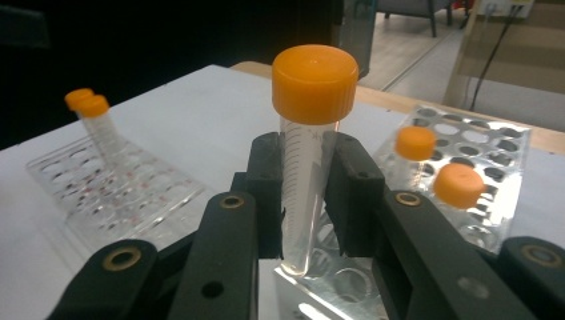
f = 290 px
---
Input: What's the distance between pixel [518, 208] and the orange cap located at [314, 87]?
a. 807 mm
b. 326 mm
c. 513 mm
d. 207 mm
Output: b
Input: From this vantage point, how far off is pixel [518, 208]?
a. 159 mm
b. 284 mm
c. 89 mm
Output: b
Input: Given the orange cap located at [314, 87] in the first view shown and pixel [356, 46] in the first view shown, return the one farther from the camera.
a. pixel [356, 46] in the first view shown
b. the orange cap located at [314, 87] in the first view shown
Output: a
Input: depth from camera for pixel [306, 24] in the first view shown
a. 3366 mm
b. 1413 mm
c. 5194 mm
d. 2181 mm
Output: b
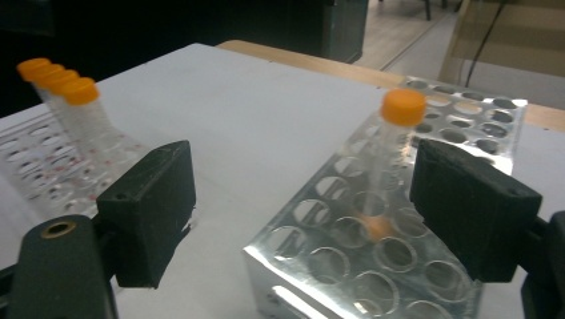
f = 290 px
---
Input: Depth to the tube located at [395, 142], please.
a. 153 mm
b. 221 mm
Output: a
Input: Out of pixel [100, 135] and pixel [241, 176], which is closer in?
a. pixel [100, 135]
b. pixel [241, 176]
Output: a
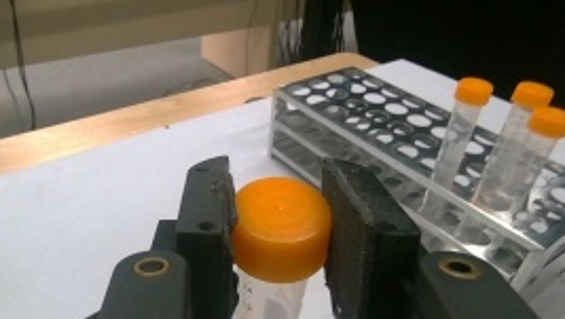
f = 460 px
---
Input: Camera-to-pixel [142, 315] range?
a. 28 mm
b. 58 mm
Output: b
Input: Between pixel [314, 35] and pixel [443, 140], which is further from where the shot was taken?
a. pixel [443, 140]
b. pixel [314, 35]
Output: b
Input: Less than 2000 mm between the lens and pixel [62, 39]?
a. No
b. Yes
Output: b
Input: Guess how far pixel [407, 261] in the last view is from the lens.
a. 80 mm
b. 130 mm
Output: a
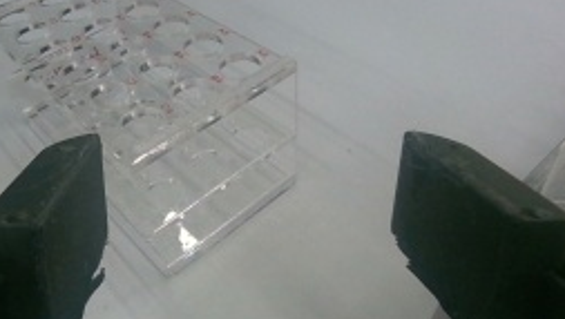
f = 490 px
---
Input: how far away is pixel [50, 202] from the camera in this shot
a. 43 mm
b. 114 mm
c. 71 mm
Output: c
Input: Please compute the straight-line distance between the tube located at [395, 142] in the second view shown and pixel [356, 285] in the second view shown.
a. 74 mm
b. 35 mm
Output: a
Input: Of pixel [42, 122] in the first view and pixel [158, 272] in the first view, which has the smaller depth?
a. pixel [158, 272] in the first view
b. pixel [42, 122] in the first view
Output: a
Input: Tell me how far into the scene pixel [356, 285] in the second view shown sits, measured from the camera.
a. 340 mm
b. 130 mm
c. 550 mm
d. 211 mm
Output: b
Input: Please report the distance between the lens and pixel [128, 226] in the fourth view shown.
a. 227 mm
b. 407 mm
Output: a
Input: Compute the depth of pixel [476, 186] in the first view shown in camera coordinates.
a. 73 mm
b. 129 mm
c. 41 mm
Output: b
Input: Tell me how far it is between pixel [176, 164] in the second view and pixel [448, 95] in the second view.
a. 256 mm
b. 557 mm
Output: a
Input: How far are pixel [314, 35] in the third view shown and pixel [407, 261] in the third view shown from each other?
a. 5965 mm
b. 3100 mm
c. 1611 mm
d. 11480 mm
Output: c
